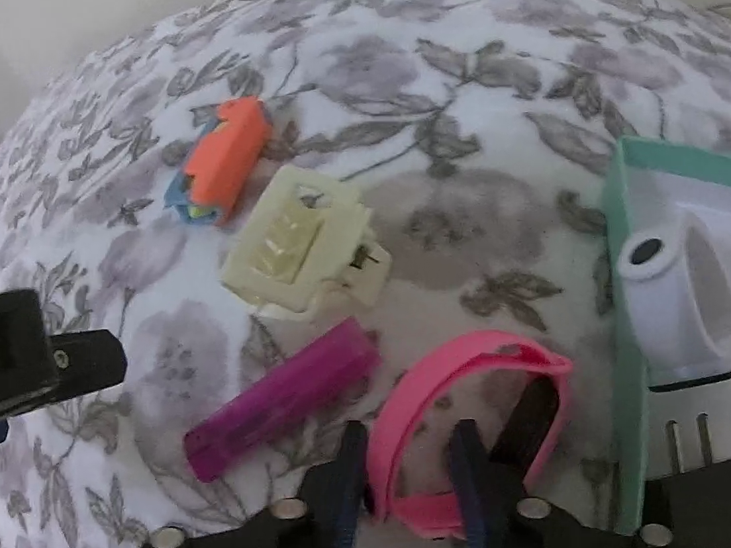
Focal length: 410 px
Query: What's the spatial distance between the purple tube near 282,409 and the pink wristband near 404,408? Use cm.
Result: 4.8
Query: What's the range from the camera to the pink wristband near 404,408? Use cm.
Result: 10.4
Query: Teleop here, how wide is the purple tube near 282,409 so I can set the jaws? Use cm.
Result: 1.9
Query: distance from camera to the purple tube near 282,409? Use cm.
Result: 12.9
